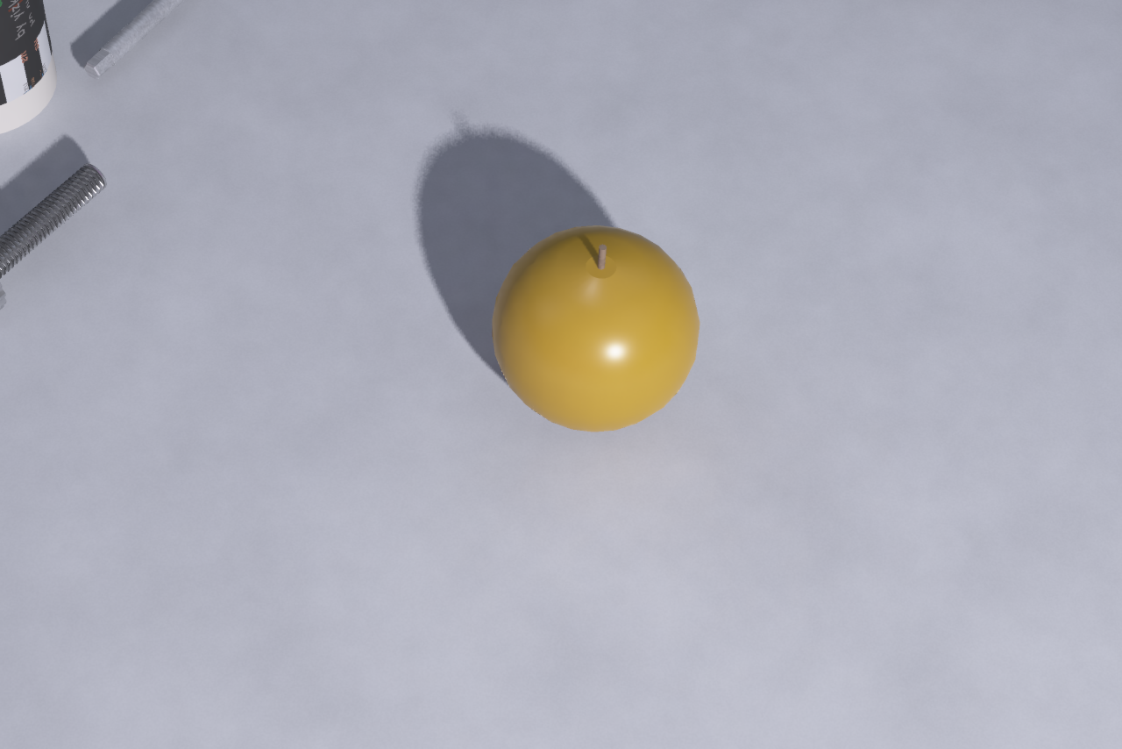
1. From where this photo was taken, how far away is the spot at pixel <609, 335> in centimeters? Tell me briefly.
It's about 73.6 centimetres away.
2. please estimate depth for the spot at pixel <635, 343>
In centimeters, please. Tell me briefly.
It's roughly 73.8 centimetres from the lens.
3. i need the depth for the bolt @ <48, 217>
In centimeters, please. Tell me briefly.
Roughly 81.3 centimetres from the viewpoint.
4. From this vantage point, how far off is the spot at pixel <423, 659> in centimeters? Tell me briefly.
Estimated at 72.6 centimetres.
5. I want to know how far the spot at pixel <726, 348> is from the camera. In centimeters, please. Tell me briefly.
Roughly 81.1 centimetres.
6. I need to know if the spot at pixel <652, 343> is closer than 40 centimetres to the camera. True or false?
False
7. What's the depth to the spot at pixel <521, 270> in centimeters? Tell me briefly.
It's roughly 75.5 centimetres from the lens.
